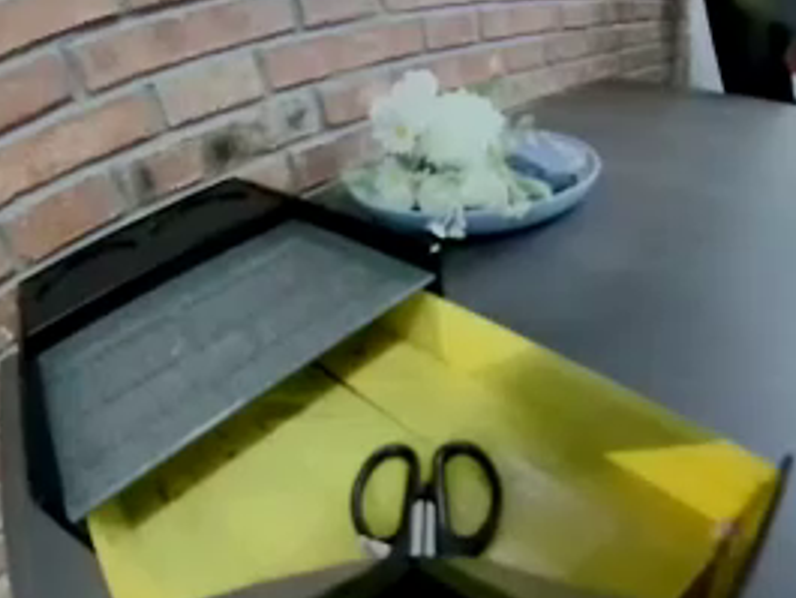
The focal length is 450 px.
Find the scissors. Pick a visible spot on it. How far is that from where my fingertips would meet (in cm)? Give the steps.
Where the fingertips would meet: at (421, 545), depth ≈ 11.0 cm
Scissors: at (428, 533), depth ≈ 17.8 cm
Forward = object depth − fingertip depth = 17.8 − 11.0 = 6.8 cm
Right of the fingertips ≈ 0.8 cm
Down from the fingertips ≈ 2.8 cm
Straight-line distance = √(forward² + right² + down²) = √(6.8² + 0.8² + 2.8²) = 7.4 cm
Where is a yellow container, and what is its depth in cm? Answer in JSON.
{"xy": [629, 500], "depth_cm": 17.8}
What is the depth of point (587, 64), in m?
0.837
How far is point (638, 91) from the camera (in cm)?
77.2
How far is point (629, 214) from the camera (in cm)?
37.5
